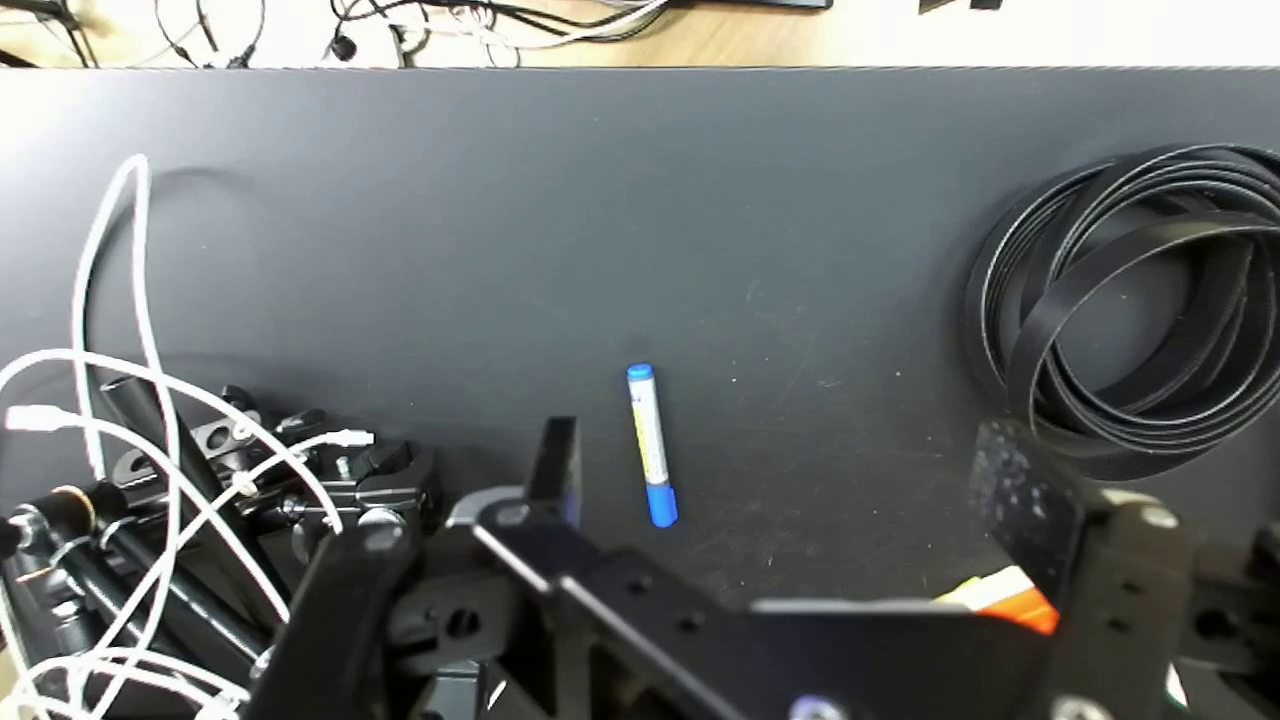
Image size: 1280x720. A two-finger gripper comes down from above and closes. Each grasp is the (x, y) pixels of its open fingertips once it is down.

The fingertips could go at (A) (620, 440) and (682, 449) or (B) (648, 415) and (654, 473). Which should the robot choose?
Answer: A

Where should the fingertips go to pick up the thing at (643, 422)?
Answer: [[627, 448], [675, 441]]

